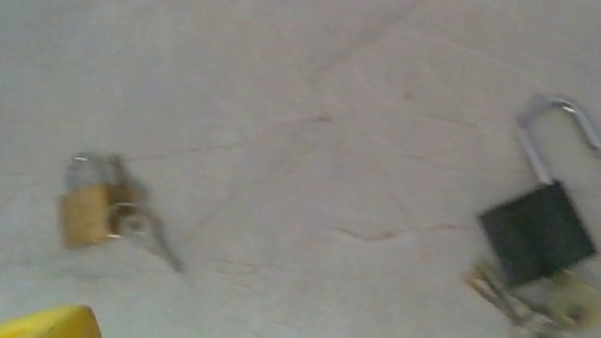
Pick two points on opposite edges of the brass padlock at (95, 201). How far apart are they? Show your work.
Physical size ~ 4.1 cm
Edges: (89, 244), (102, 157)
Size in the image = sqrt((102 - 89)**2 + (244 - 157)**2) = 88 px
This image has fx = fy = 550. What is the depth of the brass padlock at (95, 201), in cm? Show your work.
Distance from the camera = focal length * physical size / size in the image = 550 * 4.1 / 88 = 25.6 cm
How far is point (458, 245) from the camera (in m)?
0.205
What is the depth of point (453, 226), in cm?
20.7
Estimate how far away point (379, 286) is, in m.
0.210
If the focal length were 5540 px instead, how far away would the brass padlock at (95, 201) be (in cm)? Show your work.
Distance from the camera = focal length * physical size / size in the image = 5540 * 4.1 / 88 = 258.1 cm
